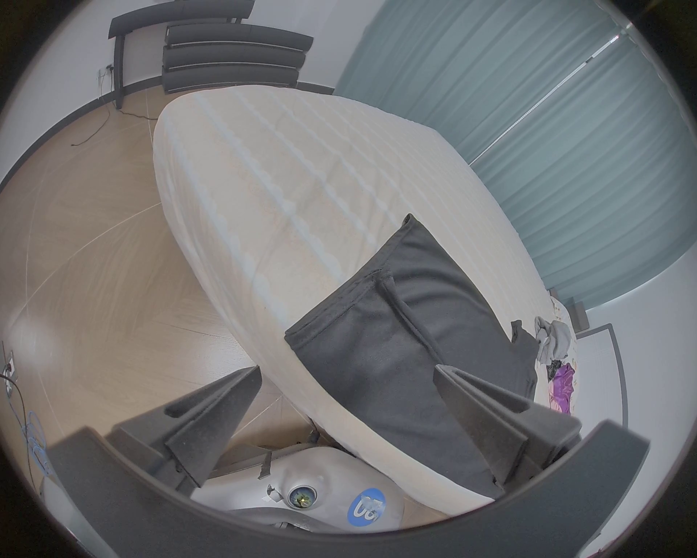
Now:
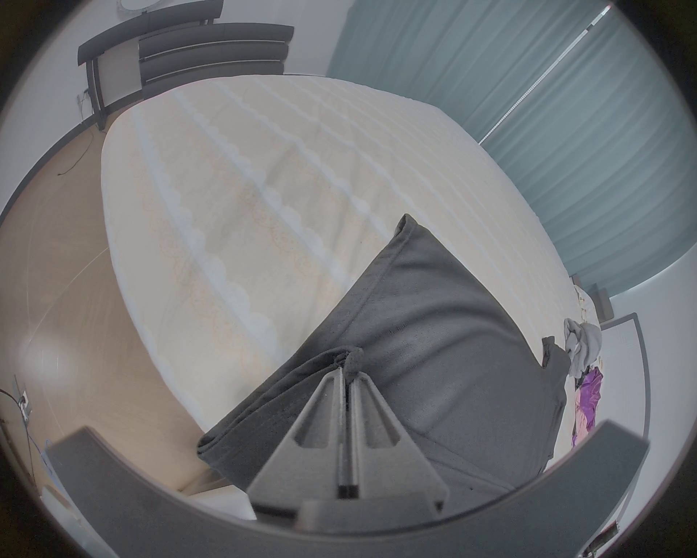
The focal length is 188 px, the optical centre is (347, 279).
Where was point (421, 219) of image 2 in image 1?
[419, 218]
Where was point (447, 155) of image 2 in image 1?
[440, 175]
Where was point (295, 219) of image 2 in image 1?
[345, 206]
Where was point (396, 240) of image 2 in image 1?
[403, 227]
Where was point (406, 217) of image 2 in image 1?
[410, 215]
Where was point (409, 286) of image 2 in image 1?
[412, 255]
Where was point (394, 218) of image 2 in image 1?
[401, 215]
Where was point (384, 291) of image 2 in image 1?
[398, 254]
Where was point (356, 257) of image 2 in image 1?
[381, 234]
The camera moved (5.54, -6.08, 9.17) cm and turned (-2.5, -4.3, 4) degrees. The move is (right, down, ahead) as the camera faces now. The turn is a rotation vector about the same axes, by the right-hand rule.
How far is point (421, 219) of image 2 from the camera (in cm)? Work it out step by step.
Match in image 1: (419, 218)
Lens distortion: small
Without the rotation = (419, 218) rotated by (2.5, 4.3, -4) degrees = (432, 201)
Disparity in y = 201 - 219 = -18 px
Pixels from centre = 201 - 279 = -78 px
Depth = (focal length × move down - pixels from centre × move ahead) / disparity = (188 × (-6.08) - (-78) × 9.17) / (-18) = (-1143.04 - (-715.26)) / (-18) = -427.78 / (-18) = 23.8 cm
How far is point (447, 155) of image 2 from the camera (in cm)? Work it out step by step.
Match in image 1: (440, 175)
Lens distortion: too large to triangulate
Depth by eye ≈ 39.2 cm
